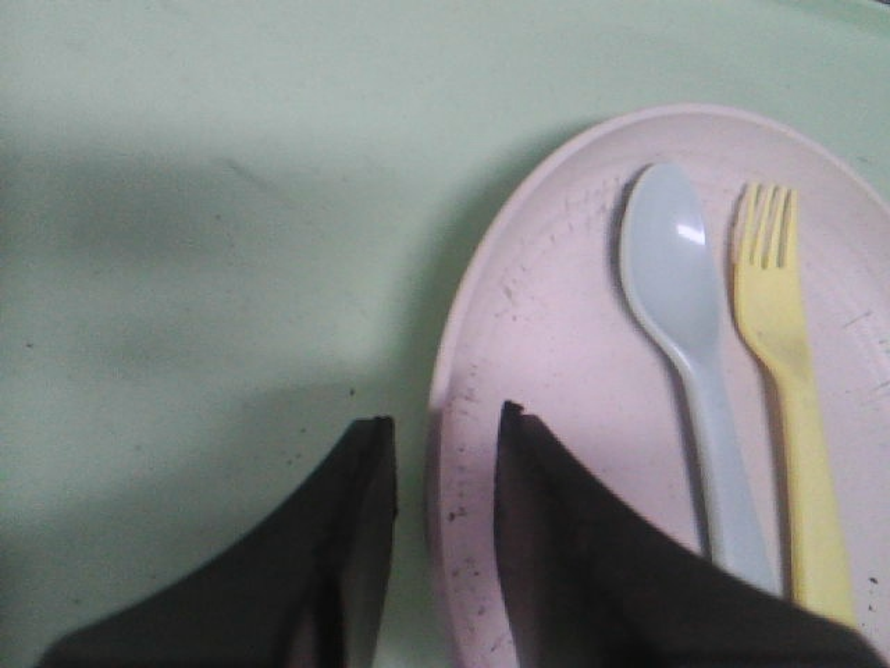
<question>If the image centre were the origin and the x-axis pointed left, would the fork @ (771, 319)'s x value be negative or positive?</question>
<answer>negative</answer>
<question>Assuming grippers parked at each side edge of the image and the closer one picks things up, will the left gripper pick up the fork @ (771, 319)?</question>
<answer>no</answer>
